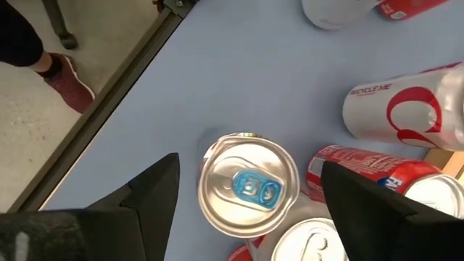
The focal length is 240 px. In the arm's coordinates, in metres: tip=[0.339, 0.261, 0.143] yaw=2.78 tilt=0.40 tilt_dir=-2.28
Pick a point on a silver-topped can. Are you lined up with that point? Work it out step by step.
Silver-topped can: at (249, 184)
Going straight down, the gripper lands at: (254, 167)
Offset right in the image ≈ -0.003 m
Offset up in the image ≈ -0.009 m
Image right, in the arm's axes = (cos(yaw), sin(yaw)) = (cos(2.78), sin(2.78)) = (-0.935, 0.354)
Image up, in the arm's axes = (-sin(yaw), cos(yaw)) = (-0.354, -0.935)
Move = offset right · image right + offset up · image up = -0.003 · (-0.935, 0.354) + (-0.009) · (-0.354, -0.935) = (0.006, 0.007) m
Target = tip + move = (0.339, 0.261) + (0.006, 0.007) = (0.345, 0.268) m
Length of the move = √(0.006² + 0.007²) = 0.009 m
Lined up (within 0.02 m)? 0.009 < 0.02, so yes
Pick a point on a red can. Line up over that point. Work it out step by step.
Red can: at (411, 177)
Going straight down, the gripper lands at: (254, 167)
Offset right in the image ≈ 0.110 m
Offset up in the image ≈ -0.011 m
Image right, in the arm's axes = (cos(yaw), sin(yaw)) = (cos(2.78), sin(2.78)) = (-0.935, 0.354)
Image up, in the arm's axes = (-sin(yaw), cos(yaw)) = (-0.354, -0.935)
Move = offset right · image right + offset up · image up = 0.110 · (-0.935, 0.354) + (-0.011) · (-0.354, -0.935) = (-0.099, 0.049) m
Target = tip + move = (0.339, 0.261) + (-0.099, 0.049) = (0.240, 0.310) m
Length of the move = √((-0.099)² + 0.049²) = 0.110 m
Lined up to begin with (within 0.02 m)? 0.110 ≥ 0.02, so no
